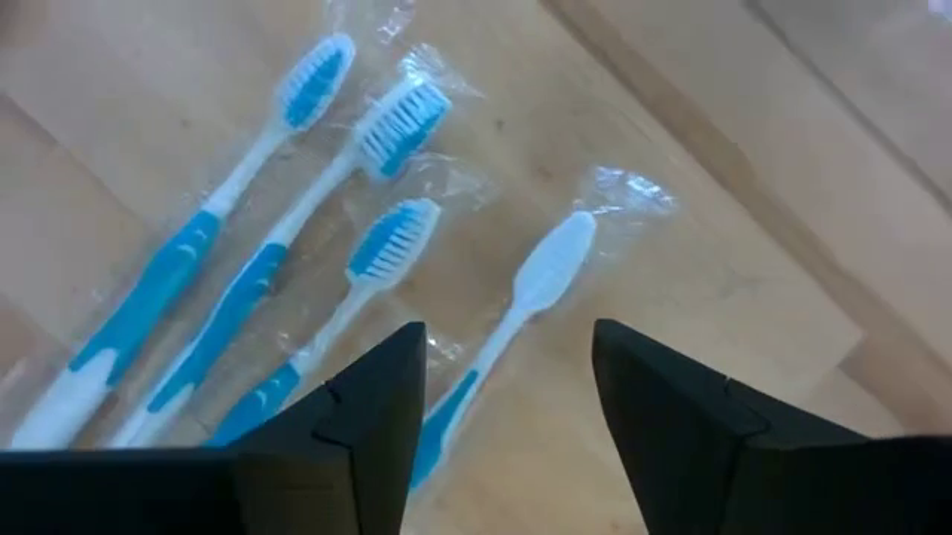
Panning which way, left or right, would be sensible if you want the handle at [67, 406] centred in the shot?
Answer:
left
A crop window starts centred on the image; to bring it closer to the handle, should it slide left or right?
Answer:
left
